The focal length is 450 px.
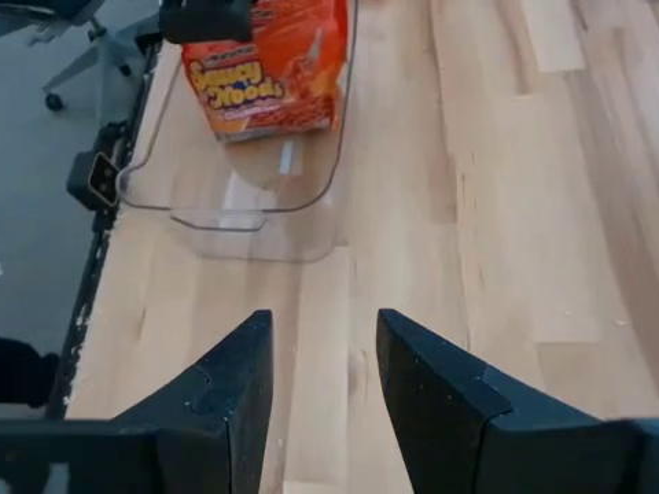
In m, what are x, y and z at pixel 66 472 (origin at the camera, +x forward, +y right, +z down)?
(0.033, -0.021, 0.018)

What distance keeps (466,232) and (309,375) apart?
0.587 feet

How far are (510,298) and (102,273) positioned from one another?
367 mm

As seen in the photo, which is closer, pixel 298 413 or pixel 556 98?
pixel 298 413

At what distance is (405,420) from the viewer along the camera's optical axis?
8.9 cm

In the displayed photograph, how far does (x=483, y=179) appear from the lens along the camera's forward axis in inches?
16.29

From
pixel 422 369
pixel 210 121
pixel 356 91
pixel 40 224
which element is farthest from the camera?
pixel 40 224

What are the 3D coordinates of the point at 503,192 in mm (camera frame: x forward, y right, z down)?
(405, 151, -47)

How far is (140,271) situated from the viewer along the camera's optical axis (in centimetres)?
41.2

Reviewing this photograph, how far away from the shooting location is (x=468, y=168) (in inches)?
16.57

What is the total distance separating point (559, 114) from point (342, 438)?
13.81 inches

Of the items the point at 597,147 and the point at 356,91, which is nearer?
the point at 597,147

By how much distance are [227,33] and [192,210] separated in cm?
20.5

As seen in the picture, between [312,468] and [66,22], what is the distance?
164.4 centimetres

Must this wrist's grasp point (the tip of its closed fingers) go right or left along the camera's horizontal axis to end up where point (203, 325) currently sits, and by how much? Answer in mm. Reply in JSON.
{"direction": "left", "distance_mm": 110}

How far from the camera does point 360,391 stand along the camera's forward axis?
0.343 meters

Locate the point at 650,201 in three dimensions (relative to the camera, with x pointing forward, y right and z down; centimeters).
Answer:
(38.7, 26.0, -3.7)

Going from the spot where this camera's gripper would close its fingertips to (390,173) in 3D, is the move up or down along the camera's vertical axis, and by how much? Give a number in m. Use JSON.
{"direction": "up", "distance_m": 0.089}

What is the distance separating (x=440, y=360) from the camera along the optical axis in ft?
0.259

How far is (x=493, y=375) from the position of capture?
0.074 meters

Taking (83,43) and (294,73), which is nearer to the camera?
(294,73)

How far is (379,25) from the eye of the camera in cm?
52.1

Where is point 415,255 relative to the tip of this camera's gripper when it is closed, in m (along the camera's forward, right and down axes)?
(0.278, 0.072, -0.012)

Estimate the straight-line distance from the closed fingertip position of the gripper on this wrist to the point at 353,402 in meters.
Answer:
0.251

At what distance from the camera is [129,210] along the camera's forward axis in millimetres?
446

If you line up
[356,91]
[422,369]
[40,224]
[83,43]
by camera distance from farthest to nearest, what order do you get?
[83,43] → [40,224] → [356,91] → [422,369]

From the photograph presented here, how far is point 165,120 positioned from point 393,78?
0.849ft
